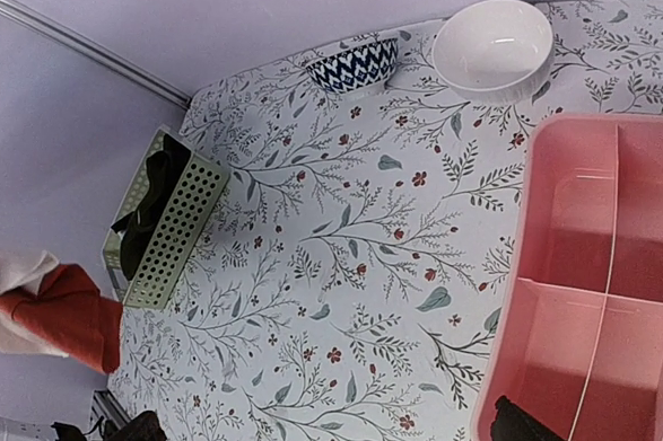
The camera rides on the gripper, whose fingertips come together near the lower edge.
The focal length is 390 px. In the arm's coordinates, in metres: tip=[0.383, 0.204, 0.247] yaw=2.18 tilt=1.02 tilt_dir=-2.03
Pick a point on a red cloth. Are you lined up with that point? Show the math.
Red cloth: at (69, 314)
Where the gripper would land, going straight down: (485, 399)
Error right in the picture ≈ -0.330 m
Error up in the picture ≈ 0.071 m
Picture right, in the arm's axes = (cos(yaw), sin(yaw)) = (cos(2.18), sin(2.18)) = (-0.572, 0.820)
Picture up, in the arm's axes = (-sin(yaw), cos(yaw)) = (-0.820, -0.572)
Move = error right × picture right + error up × picture up = -0.330 × (-0.572, 0.820) + 0.071 × (-0.820, -0.572) = (0.131, -0.311) m
Target = tip + move = (0.383, 0.204) + (0.131, -0.311) = (0.514, -0.107) m
Length of the move = √(0.131² + (-0.311)²) = 0.337 m
Lined up (within 0.02 m)? 0.337 ≥ 0.02, so no
